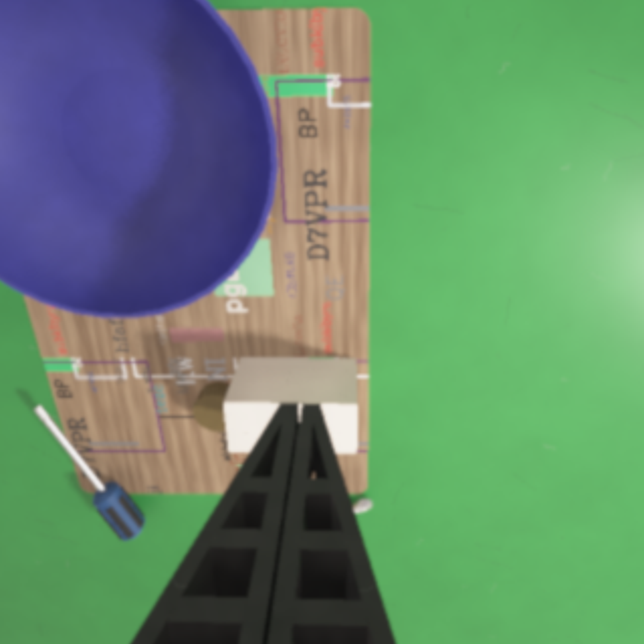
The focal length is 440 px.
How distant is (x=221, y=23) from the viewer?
0.551ft

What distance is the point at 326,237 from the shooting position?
266mm

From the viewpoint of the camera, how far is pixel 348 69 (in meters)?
0.214

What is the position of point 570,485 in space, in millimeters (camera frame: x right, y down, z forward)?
(193, 120, 365)

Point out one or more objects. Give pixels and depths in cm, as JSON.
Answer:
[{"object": "bowl", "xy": [81, 122], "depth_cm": 23.4}, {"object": "block", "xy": [291, 386], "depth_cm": 29.0}, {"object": "cap", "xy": [210, 406], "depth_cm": 32.3}, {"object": "screwdriver", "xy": [108, 495], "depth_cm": 37.0}]

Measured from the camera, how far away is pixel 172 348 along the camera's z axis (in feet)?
1.038

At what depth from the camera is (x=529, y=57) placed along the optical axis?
0.205 m

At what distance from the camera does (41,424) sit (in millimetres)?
361

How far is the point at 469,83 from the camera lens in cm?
21.4

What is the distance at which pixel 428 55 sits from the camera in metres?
0.208
